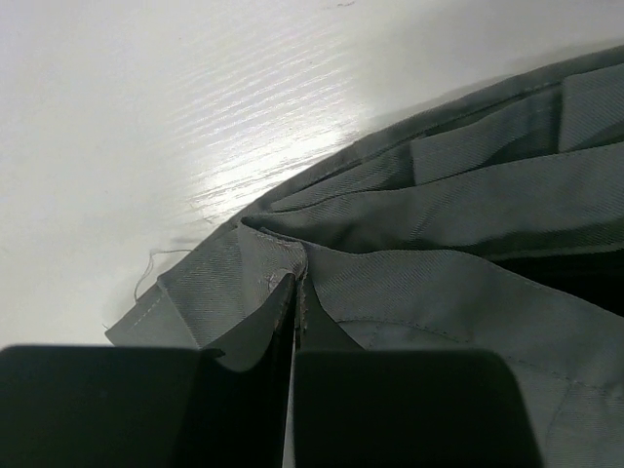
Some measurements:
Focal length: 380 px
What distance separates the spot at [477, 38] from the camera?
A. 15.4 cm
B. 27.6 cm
A
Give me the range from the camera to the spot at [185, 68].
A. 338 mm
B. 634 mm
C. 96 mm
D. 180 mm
D
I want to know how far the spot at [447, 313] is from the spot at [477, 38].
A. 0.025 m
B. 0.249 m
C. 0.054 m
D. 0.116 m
D
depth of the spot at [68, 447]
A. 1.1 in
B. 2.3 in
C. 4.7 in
A
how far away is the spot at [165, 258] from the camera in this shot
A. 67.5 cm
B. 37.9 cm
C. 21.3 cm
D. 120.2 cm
C
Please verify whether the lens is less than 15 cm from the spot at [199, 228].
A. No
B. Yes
A
